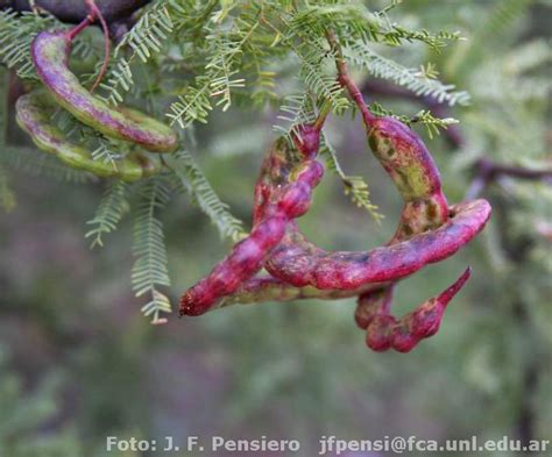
Estimate the distance between the camera and the red seed pod at 262,229. Use cm. Just the number. 30.0
How wide does the hand have to open to take the small green pod in background at 90,104? Use cm. Just the number. 0.8
Width across the purple pod segment at 379,258, please. Use cm. Just the number. 0.9
Would the fern-like foliage at 151,249 make it through a 2.5 cm-wide passage? yes
What distance is the purple pod segment at 379,258 from the camera at? Use cm. Just the number. 30.8
